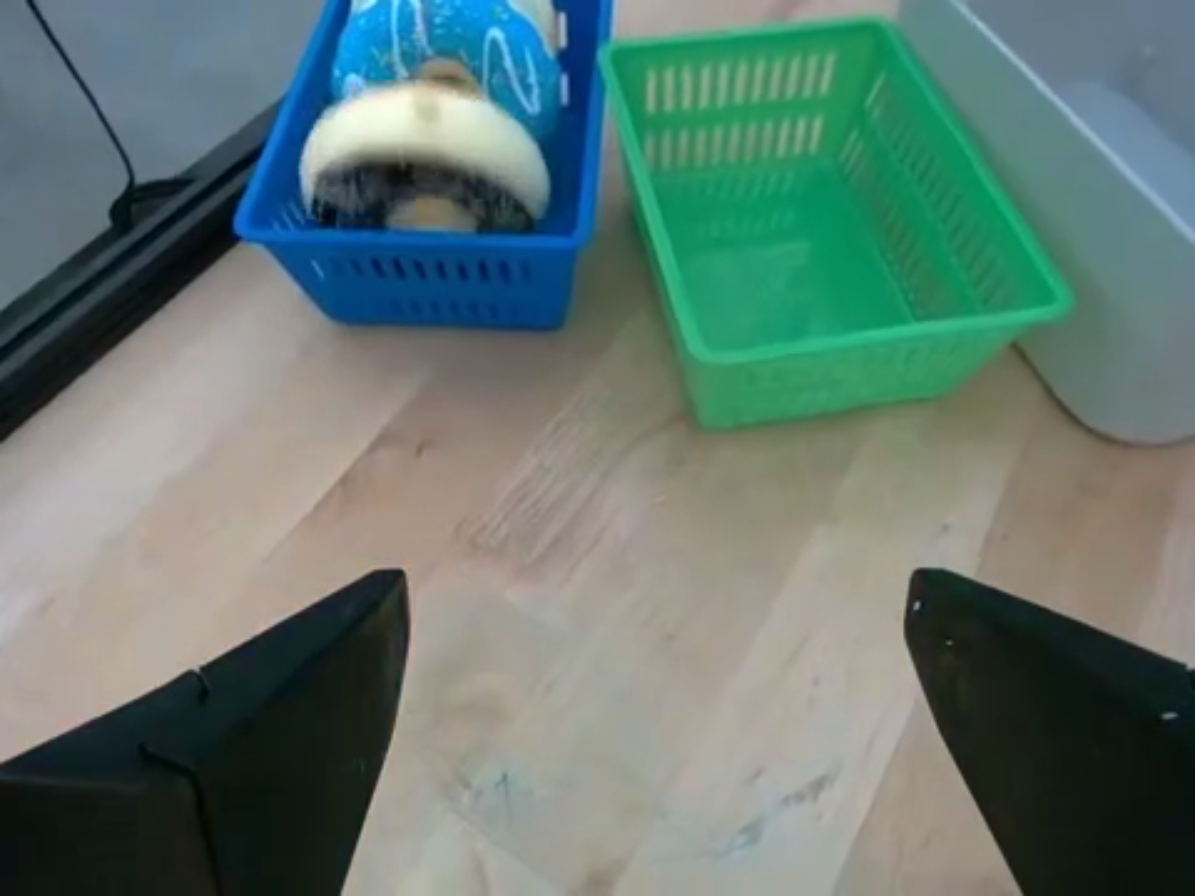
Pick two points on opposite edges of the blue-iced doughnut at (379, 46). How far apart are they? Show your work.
Real span ≈ 8.0 cm
Opposite edges: (334, 70), (558, 70)
Span in the image = 558 − 334 = 224 px
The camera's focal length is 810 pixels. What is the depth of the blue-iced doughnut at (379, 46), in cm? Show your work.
Depth = focal length × real span ÷ span in the image = 810 × 8.0 ÷ 224 = 28.9 cm
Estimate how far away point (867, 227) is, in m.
0.32
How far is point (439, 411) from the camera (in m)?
0.28
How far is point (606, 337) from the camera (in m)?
0.30
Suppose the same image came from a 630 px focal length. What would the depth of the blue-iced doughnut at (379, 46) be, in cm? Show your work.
Depth = focal length × real span ÷ span in the image = 630 × 8.0 ÷ 224 = 22.5 cm
